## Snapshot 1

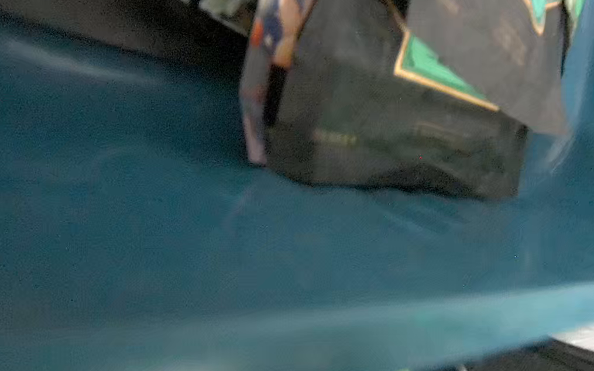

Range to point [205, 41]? Along the camera's viewing axis, point [205, 41] is 7.6 cm out.
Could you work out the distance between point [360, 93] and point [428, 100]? A straight line from point [360, 93] to point [428, 100] would be 1.6 cm long.
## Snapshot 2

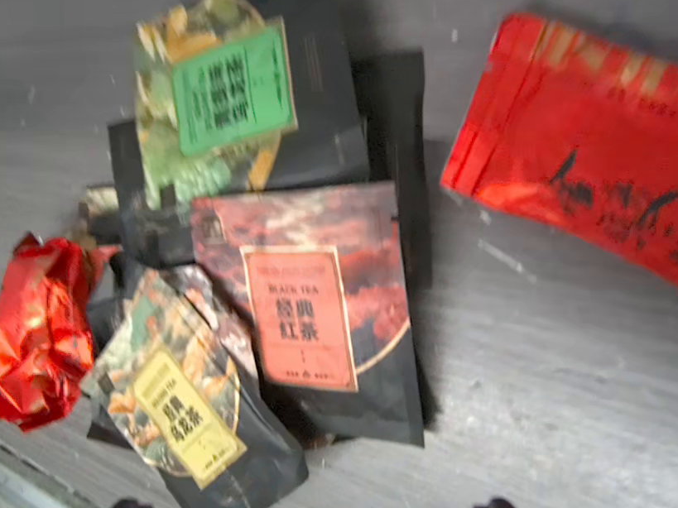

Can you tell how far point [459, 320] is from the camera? Looking through the camera, point [459, 320] is about 19.6 cm away.
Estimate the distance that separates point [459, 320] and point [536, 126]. Taking depth into account, point [459, 320] and point [536, 126] are 6.8 cm apart.
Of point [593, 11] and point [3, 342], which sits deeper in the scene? Of point [593, 11] and point [3, 342], the more remote from the camera is point [3, 342].
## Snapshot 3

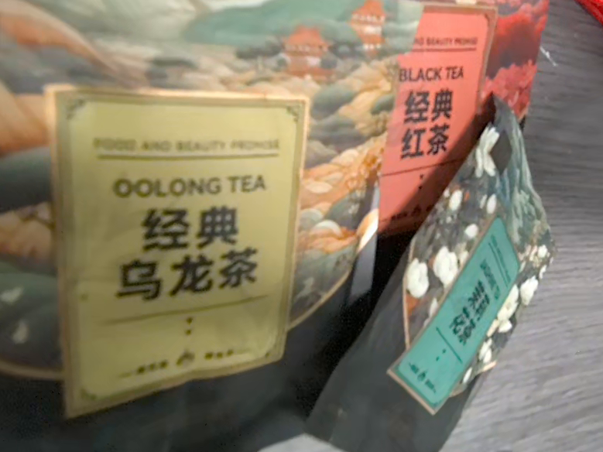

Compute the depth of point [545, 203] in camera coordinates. The camera depth at point [545, 203] is 17.2 cm.
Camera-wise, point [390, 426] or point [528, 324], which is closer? In this photo, of point [390, 426] and point [528, 324], the one closer to the camera is point [390, 426].
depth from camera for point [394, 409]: The picture puts point [394, 409] at a depth of 12.3 cm.
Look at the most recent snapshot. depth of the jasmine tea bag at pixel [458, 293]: From the lens, the jasmine tea bag at pixel [458, 293] is about 12.5 cm away.
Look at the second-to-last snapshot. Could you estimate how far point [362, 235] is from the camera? The picture puts point [362, 235] at a depth of 17.8 cm.
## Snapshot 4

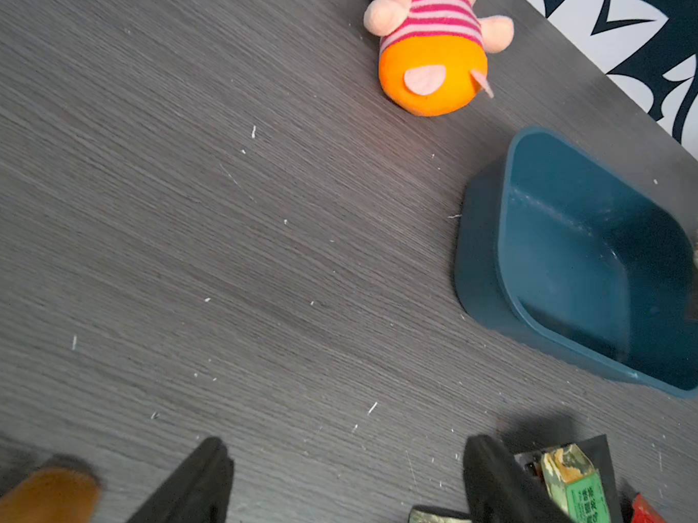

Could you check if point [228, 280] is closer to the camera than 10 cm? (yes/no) no
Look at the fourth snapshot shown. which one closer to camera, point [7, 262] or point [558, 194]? Comparing point [7, 262] and point [558, 194], the smaller distance from the camera belongs to point [7, 262].
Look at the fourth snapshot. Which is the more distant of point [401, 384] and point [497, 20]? As for point [401, 384] and point [497, 20], the farther away is point [497, 20].
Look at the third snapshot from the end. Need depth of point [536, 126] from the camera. In camera coordinates, point [536, 126] has a depth of 16.3 cm.
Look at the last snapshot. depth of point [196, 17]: The camera sees point [196, 17] at a depth of 25.8 cm.
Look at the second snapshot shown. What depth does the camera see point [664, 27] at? Point [664, 27] is at a depth of 15.5 cm.
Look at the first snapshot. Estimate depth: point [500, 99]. The camera depth at point [500, 99] is 7.8 cm.
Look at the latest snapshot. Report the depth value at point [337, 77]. The camera sees point [337, 77] at a depth of 29.7 cm.
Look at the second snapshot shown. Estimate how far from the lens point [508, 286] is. Along the camera's viewing axis, point [508, 286] is 18.6 cm out.
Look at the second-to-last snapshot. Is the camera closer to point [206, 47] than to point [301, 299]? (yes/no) yes
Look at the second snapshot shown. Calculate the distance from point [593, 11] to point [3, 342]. Measured point to point, point [593, 11] and point [3, 342] are 27.3 cm apart.
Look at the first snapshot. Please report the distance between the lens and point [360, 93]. The camera depth at point [360, 93] is 6.4 cm.
